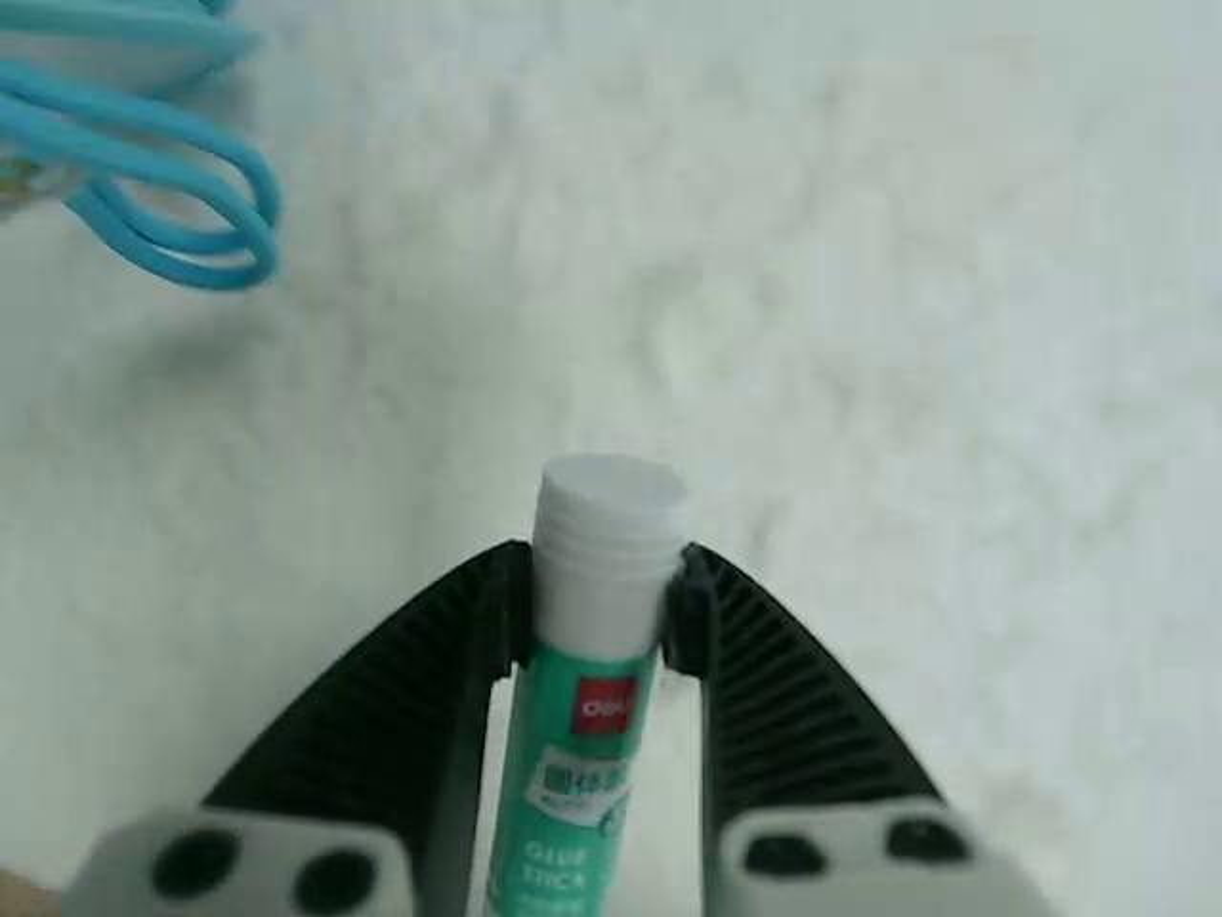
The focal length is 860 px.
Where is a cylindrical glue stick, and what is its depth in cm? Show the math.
Position in the image: (613, 511)
Opposite edges: (518, 681), (647, 698)
Span in pixels = sqrt((647 - 518)^2 + (698 - 681)^2) = 130 px
True span: about 2.0 cm
Distance = focal length * true span / span in pixels = 860 * 2.0 / 130 = 13.2 cm
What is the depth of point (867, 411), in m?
0.219
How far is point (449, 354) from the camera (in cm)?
23.2
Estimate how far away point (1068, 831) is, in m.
0.211
